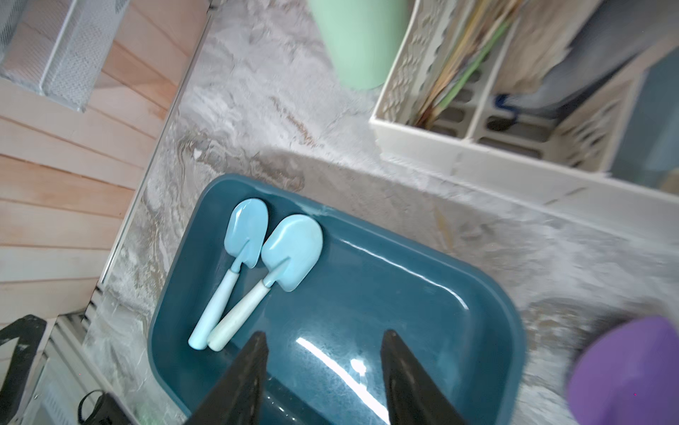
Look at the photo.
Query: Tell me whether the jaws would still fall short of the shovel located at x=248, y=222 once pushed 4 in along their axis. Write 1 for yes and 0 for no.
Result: 1
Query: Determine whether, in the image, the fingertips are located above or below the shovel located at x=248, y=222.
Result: below
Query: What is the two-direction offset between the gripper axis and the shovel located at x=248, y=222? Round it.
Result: 0.11 m left; 0.08 m down
